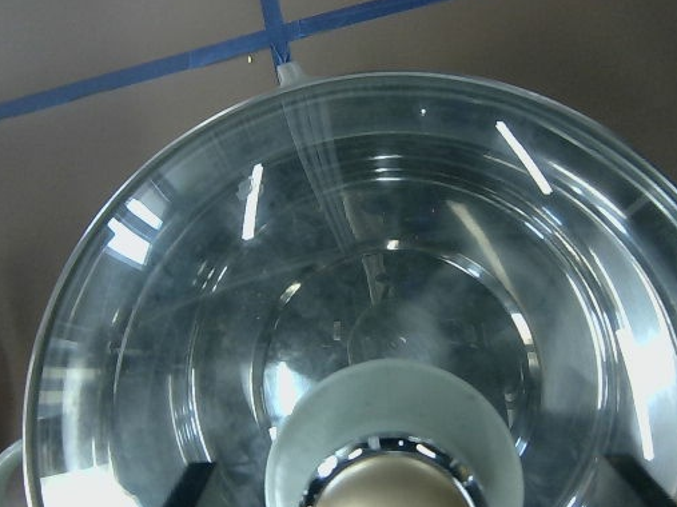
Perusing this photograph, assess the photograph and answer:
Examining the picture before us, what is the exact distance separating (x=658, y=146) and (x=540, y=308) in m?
0.121

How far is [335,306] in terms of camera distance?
0.942 ft

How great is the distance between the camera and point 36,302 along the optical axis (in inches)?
13.84

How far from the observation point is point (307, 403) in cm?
16.6

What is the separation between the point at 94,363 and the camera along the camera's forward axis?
0.218 metres

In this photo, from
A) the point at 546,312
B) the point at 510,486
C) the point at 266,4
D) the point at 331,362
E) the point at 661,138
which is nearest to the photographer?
the point at 510,486

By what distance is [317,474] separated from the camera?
5.71 inches

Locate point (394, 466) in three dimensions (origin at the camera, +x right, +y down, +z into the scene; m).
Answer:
(0.013, 0.047, 0.138)

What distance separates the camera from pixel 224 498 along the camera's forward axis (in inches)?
10.87

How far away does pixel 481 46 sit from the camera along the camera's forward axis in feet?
1.052

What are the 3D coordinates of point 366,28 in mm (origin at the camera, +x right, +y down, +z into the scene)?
(15, -120, 327)

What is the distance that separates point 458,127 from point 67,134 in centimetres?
23.8

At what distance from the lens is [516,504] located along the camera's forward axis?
161 millimetres

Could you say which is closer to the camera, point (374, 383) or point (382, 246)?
point (374, 383)

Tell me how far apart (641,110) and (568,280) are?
0.405 feet

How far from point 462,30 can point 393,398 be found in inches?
9.15

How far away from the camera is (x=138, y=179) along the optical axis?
206mm

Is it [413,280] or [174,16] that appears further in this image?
[174,16]

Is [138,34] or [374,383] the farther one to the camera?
[138,34]

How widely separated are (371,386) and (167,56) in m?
0.251

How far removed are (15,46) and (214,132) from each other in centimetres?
21.6

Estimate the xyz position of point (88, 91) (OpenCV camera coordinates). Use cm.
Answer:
(-13.8, -9.0, 34.6)

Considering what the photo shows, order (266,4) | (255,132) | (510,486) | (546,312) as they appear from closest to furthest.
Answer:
(510,486) → (255,132) → (546,312) → (266,4)
